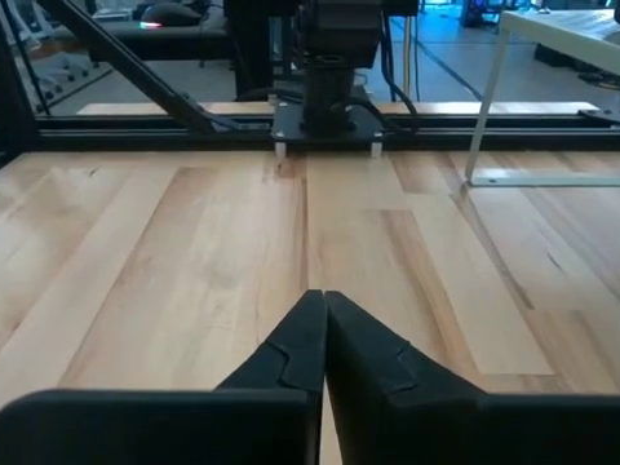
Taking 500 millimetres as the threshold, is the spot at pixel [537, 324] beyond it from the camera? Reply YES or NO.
NO.
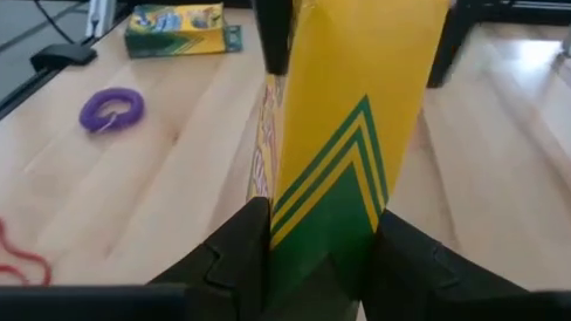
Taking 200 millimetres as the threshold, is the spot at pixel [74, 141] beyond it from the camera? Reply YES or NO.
YES.
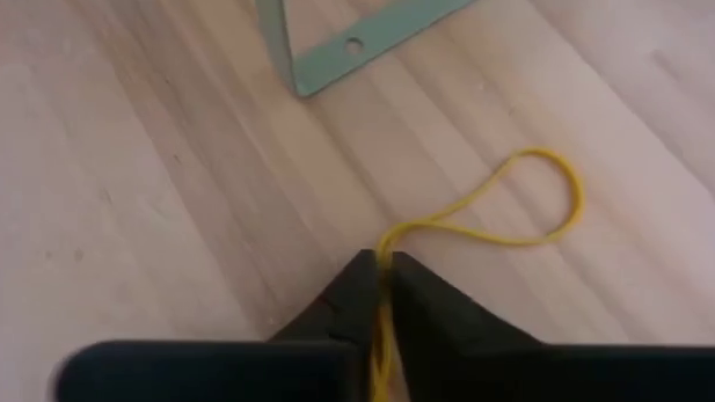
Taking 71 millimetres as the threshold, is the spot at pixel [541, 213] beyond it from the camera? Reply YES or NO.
YES.
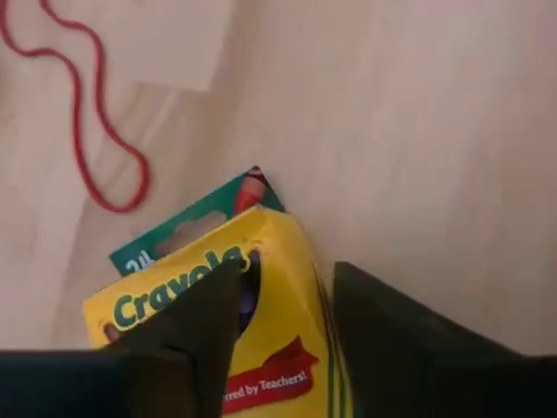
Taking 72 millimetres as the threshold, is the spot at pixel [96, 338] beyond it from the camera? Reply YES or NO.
YES.
